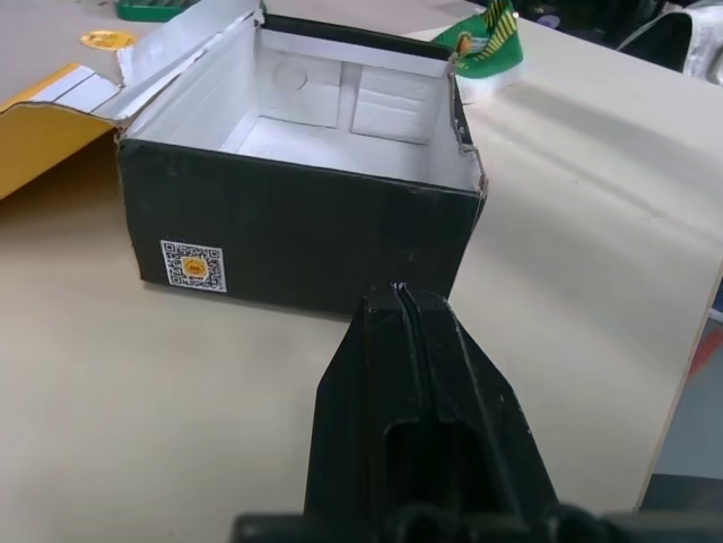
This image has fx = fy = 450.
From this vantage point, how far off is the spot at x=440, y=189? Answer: 155 millimeters
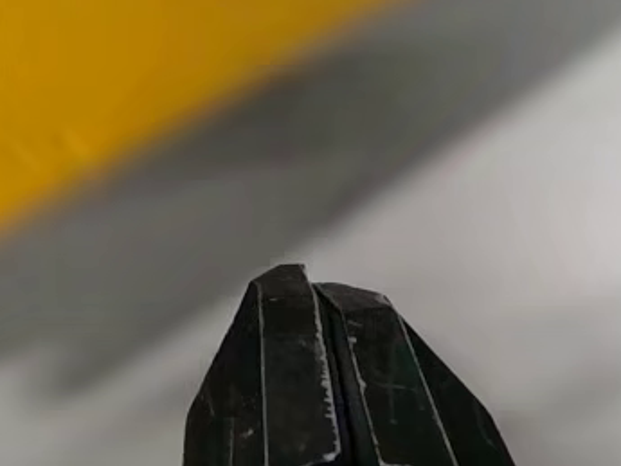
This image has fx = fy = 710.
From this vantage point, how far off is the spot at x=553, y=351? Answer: 119 millimeters
